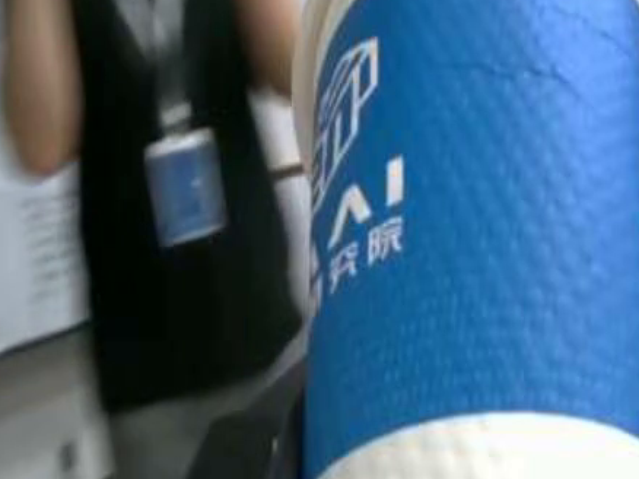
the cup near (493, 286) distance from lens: 9 centimetres
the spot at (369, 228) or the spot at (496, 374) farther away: the spot at (369, 228)
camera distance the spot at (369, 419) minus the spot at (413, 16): -3 centimetres
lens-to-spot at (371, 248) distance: 10 centimetres
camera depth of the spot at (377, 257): 10 centimetres
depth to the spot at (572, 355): 8 centimetres
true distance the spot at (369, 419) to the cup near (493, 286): 2 centimetres
